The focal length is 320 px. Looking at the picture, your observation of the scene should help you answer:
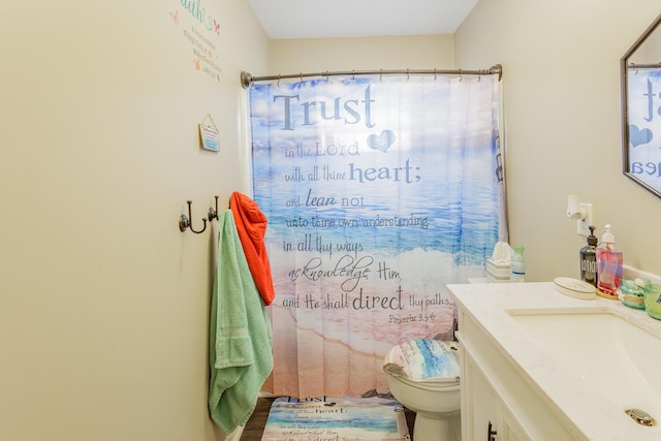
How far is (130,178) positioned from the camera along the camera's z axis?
0.82 meters

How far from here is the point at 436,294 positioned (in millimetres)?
1715

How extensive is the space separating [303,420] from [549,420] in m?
1.52

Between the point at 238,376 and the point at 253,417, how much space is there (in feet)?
2.48

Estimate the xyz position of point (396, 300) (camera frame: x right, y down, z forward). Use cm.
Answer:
(36, 43, 172)

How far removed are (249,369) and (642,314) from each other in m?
1.30

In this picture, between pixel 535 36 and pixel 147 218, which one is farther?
pixel 535 36

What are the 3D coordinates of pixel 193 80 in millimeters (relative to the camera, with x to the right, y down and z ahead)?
(-512, -525, 1181)

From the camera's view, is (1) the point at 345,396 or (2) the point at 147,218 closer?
(2) the point at 147,218

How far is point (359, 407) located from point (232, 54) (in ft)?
6.75

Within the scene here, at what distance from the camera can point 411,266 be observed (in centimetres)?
170

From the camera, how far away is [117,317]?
776 mm

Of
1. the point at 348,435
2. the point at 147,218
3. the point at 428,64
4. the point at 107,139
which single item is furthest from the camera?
the point at 428,64

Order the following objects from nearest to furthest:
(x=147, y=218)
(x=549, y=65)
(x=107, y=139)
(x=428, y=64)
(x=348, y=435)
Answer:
(x=107, y=139)
(x=147, y=218)
(x=549, y=65)
(x=348, y=435)
(x=428, y=64)

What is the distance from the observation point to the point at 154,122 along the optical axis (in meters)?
0.93

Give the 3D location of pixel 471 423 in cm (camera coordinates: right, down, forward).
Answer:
(45, 65, 101)

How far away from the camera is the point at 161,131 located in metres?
0.96

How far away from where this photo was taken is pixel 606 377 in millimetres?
770

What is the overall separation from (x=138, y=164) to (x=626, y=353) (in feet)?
4.48

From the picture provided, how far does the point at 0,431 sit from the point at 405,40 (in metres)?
2.73

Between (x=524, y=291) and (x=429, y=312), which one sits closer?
(x=524, y=291)

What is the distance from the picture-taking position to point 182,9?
1.09m

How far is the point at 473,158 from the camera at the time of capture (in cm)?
166
